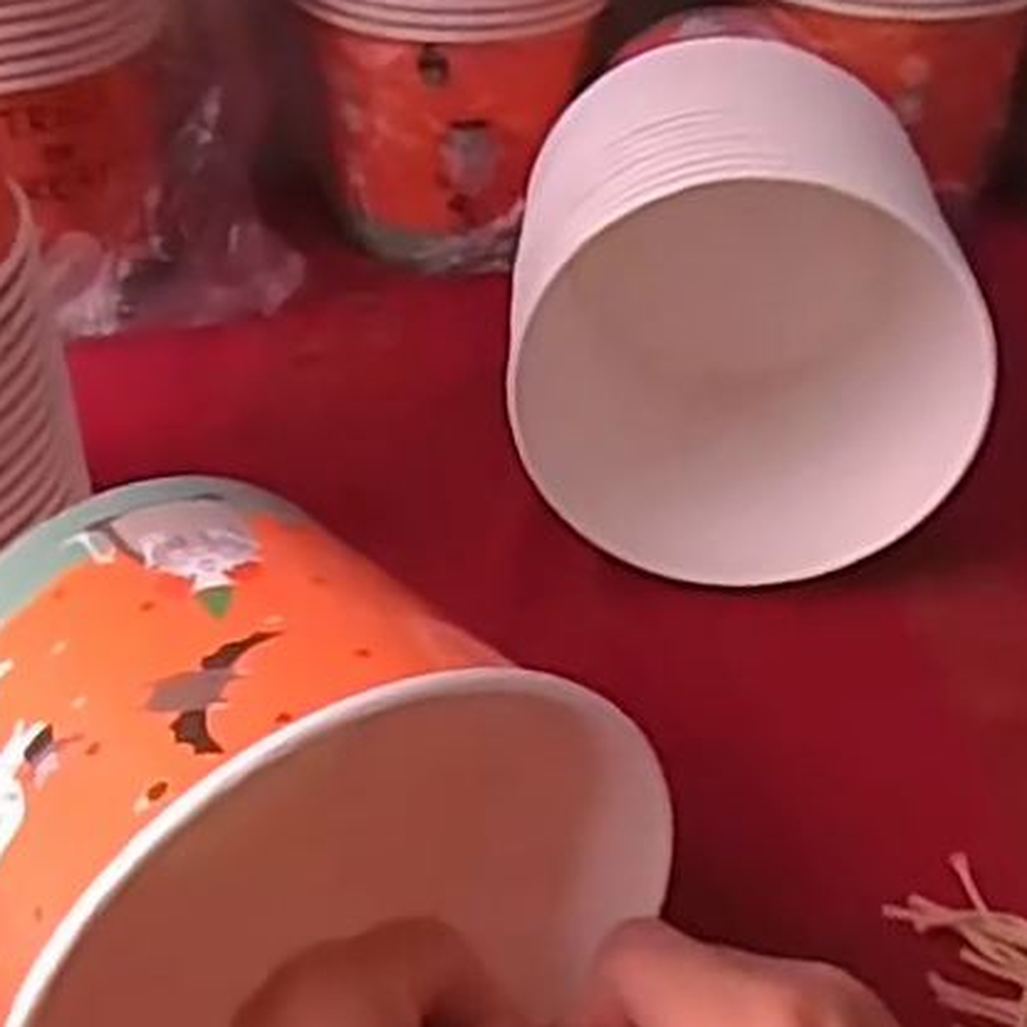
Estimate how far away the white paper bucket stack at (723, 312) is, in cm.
54.6
